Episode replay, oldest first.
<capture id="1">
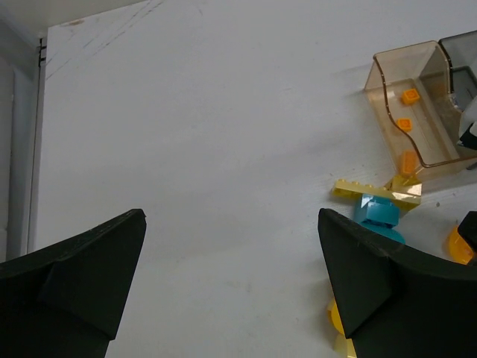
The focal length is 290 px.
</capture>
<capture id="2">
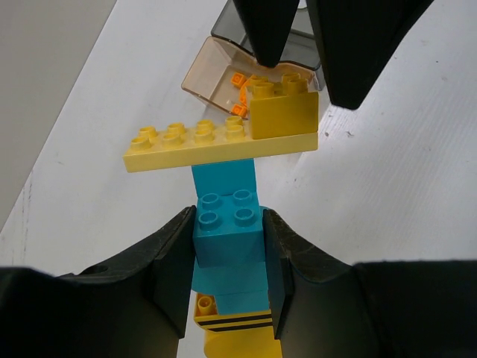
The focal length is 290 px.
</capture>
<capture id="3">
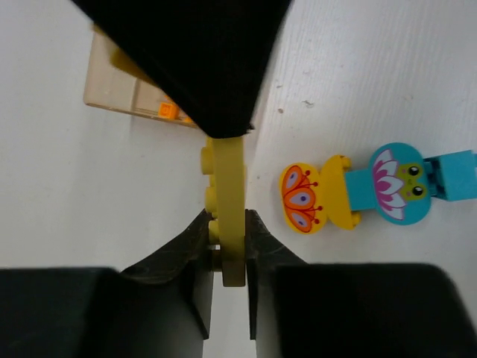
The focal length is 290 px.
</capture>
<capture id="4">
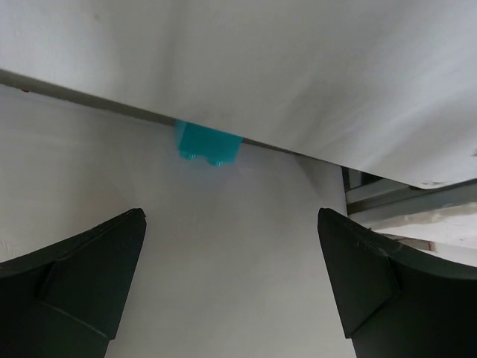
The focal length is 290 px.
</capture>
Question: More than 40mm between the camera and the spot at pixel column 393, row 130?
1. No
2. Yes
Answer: 2

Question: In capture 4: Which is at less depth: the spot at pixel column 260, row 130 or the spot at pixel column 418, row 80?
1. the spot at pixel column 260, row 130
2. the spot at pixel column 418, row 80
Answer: 2

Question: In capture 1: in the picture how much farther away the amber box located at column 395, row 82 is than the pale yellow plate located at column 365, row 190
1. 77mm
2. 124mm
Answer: 1

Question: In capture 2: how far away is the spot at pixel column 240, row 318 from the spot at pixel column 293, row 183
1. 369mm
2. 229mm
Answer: 2

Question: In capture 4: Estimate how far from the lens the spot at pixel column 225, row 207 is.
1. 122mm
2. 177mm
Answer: 2

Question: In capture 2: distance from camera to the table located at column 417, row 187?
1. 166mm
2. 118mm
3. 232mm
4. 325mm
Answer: 4

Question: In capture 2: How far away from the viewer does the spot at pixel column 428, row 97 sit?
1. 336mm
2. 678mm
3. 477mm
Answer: 1

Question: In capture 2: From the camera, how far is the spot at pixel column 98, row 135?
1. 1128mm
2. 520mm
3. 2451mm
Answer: 2

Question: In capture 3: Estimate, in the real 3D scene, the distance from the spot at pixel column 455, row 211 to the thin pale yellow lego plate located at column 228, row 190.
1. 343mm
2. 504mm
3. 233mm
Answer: 3

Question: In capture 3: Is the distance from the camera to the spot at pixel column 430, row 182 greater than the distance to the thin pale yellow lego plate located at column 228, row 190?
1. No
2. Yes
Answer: 2

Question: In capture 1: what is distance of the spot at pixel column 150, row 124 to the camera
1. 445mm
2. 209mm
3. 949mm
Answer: 1

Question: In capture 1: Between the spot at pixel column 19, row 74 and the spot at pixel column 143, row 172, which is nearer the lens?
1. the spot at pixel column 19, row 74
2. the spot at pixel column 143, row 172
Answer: 2

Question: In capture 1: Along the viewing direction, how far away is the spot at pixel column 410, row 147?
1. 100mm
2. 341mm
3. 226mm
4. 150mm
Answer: 2

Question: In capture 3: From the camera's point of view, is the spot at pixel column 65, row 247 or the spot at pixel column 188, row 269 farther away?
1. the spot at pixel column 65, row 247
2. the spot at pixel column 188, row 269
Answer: 1

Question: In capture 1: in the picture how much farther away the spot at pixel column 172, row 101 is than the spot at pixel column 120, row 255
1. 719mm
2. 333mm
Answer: 2

